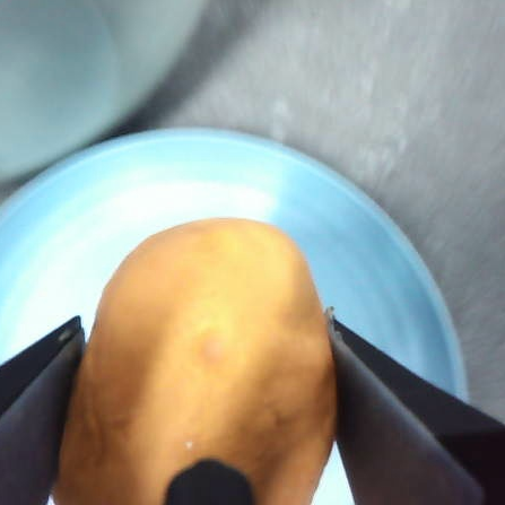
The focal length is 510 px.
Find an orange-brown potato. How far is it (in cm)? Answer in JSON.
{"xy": [208, 360], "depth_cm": 8.7}
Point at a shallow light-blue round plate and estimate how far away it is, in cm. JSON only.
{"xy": [35, 270], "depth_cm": 22.5}
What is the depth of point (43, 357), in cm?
10.4
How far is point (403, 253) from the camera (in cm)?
19.4
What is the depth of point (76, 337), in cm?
11.8
